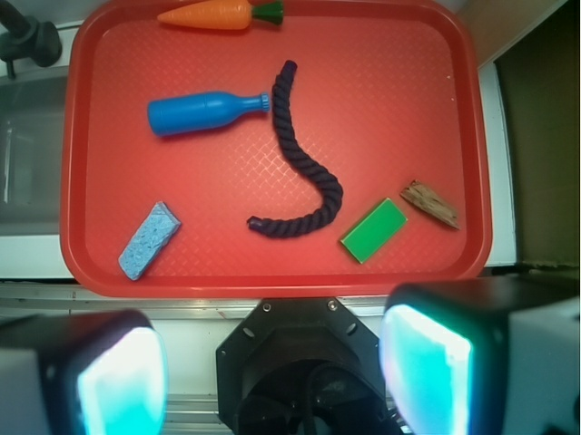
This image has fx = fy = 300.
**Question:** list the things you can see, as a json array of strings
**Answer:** ["red tray", "orange toy carrot", "blue bottle", "dark rope", "light-blue sponge", "green block", "brown wood-like piece", "faucet", "sink", "gripper"]

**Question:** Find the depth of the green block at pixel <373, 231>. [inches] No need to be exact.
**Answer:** 11

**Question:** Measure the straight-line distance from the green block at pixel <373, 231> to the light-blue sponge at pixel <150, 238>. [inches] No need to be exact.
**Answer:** 8

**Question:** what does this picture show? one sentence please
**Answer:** a red tray seen from above with a toy carrot, a blue bottle, a dark rope, a light-blue sponge, a green block and a brown wood-like piece on it, with a gripper at the bottom of the view.

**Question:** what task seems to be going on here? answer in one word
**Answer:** picking

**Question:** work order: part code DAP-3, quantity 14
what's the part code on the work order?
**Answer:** it's DAP-3

